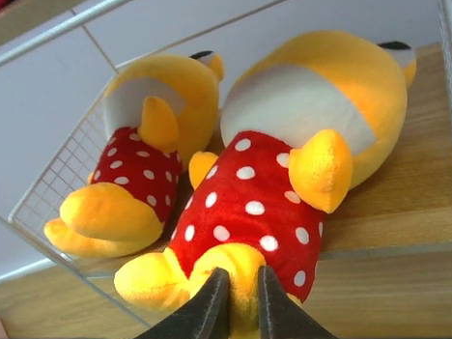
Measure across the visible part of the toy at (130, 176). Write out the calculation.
Physical size ≈ 17.2 cm
Edge pixels: (95, 256), (184, 56)
Apparent size = √((184 − 95)² + (256 − 56)²) = 219 px
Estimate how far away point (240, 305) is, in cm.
13.1
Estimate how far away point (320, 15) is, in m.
0.47
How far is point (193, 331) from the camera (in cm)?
8.4
